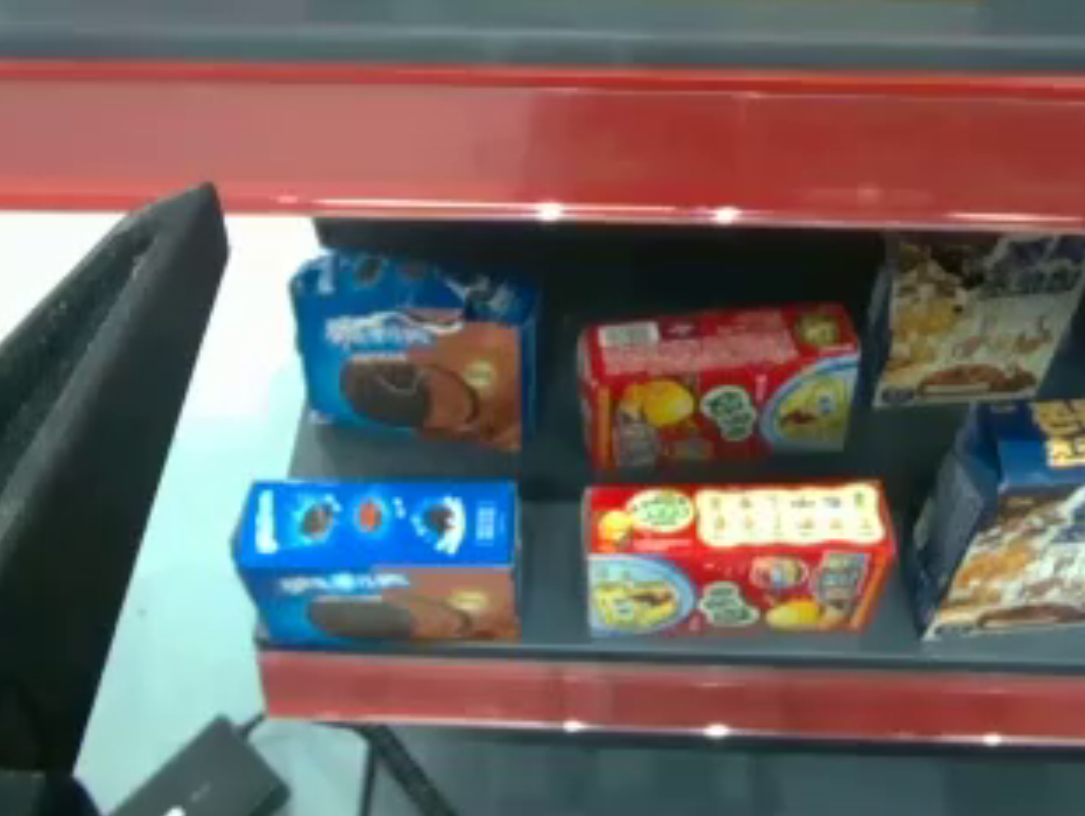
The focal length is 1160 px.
The real-world length of the cracker box seen at (x=712, y=555) comes to approximately 0.143 meters.
